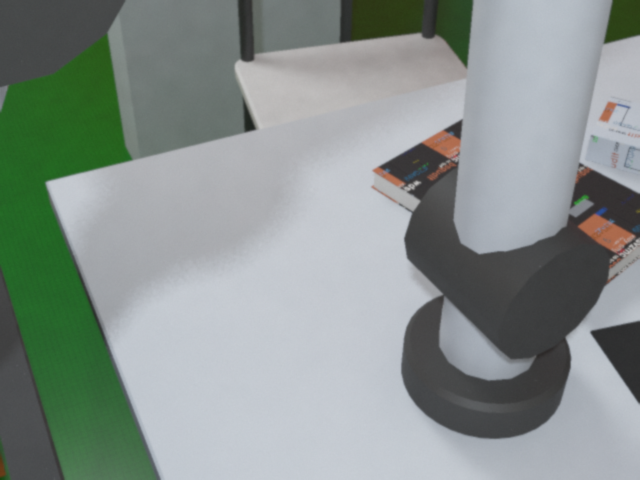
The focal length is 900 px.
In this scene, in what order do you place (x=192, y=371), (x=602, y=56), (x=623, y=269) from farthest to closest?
1. (x=602, y=56)
2. (x=623, y=269)
3. (x=192, y=371)

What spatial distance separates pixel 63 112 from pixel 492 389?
2.097 meters

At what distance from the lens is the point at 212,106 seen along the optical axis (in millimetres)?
2182

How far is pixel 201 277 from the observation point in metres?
0.710

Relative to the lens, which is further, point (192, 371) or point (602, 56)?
point (602, 56)

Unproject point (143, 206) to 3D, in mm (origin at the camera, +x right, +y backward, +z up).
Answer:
(-153, -777, 29)

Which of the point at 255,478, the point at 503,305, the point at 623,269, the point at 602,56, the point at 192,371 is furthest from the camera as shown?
the point at 602,56

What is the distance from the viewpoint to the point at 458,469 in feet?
1.889

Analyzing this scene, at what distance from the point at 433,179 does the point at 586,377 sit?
226 mm

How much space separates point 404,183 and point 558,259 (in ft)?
0.930

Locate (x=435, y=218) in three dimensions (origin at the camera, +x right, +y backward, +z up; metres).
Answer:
(0.071, -0.551, 0.013)

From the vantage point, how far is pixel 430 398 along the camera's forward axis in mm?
590

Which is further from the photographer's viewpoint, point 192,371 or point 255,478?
point 192,371

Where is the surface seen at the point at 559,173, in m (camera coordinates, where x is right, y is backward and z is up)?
(0.128, -0.481, 0.036)

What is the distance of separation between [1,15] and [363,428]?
420mm

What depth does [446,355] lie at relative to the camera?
600 mm

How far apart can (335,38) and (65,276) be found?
86.7 centimetres

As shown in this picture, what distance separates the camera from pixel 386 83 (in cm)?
170.7

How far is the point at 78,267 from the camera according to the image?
722 mm

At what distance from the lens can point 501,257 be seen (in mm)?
513

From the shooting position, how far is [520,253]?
0.509 m

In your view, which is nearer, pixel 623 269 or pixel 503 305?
pixel 503 305

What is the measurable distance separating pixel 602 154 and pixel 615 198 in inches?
3.01
